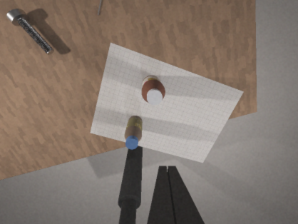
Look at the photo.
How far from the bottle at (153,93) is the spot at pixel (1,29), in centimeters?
41.8 centimeters
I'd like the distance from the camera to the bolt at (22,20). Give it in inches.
12.2 inches
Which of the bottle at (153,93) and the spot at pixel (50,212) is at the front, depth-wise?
the bottle at (153,93)
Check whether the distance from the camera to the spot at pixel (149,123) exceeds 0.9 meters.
no
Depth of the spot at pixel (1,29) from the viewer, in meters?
0.337 meters
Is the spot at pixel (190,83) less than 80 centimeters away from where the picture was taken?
yes
